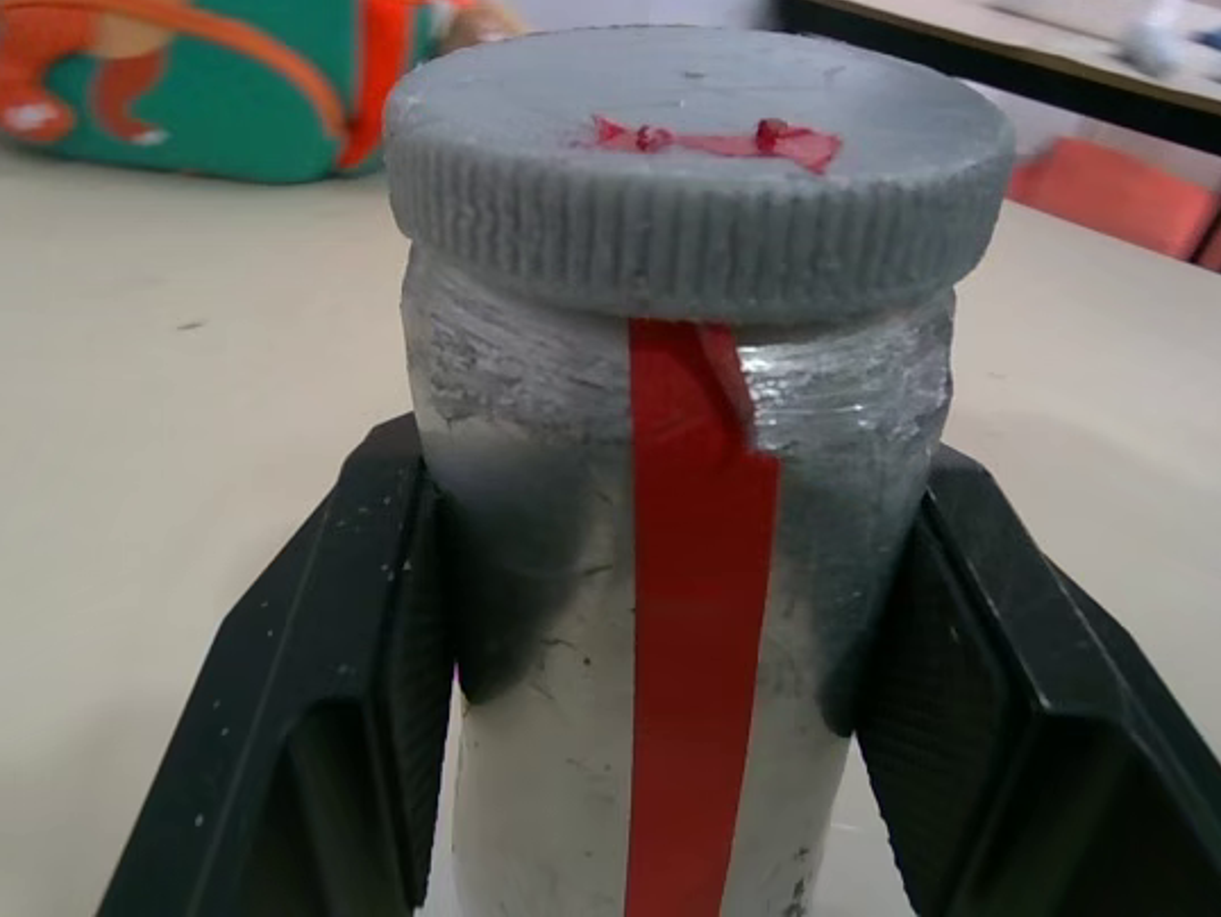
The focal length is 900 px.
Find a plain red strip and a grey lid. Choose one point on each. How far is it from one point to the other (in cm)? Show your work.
Plain red strip: pixel (704, 486), depth ≈ 6.1 cm
Grey lid: pixel (675, 234), depth ≈ 5.6 cm
Difference across the image ≈ 1.7 cm
Depth difference = 6.1 − 5.6 = 0.5 cm
Total distance = √(difference across the image² + depth difference²) = √(1.7² + 0.5²) = 1.8 cm
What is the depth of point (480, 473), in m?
0.068
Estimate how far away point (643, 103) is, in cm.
6.8
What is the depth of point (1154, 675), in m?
0.061
